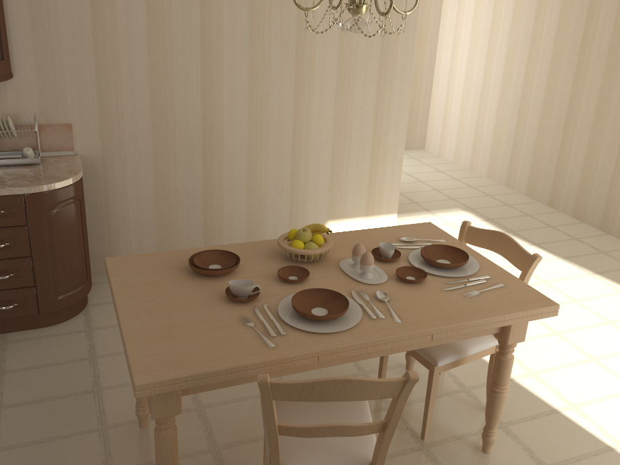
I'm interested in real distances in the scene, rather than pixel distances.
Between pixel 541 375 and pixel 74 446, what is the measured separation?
231 cm

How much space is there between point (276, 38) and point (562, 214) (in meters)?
3.27

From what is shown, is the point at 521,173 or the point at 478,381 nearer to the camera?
the point at 478,381

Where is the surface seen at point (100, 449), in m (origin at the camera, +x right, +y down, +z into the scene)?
(-0.88, 0.91, 2.57)

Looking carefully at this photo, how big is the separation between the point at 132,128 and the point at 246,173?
81cm

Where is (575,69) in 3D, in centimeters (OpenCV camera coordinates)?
(234, -144, 537)

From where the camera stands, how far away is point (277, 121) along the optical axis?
4.11 m

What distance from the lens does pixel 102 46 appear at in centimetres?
352

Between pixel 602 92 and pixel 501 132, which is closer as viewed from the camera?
pixel 602 92

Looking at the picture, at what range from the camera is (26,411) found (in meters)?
2.77

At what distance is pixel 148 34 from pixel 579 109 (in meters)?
3.78

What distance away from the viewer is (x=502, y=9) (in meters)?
6.14

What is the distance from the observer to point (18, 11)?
10.8 feet

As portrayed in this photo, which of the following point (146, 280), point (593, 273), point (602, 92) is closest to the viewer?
point (146, 280)

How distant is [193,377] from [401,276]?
1004mm

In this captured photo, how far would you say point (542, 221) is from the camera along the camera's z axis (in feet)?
17.9

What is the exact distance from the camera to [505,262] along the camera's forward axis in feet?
15.0

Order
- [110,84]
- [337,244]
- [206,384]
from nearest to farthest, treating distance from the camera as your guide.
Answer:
[206,384] < [337,244] < [110,84]

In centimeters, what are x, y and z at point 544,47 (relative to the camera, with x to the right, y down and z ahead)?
(219, -172, 567)

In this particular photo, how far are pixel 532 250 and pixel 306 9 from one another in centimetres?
344

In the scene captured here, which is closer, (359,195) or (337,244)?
(337,244)

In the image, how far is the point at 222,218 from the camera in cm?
421

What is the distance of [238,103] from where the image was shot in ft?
13.0
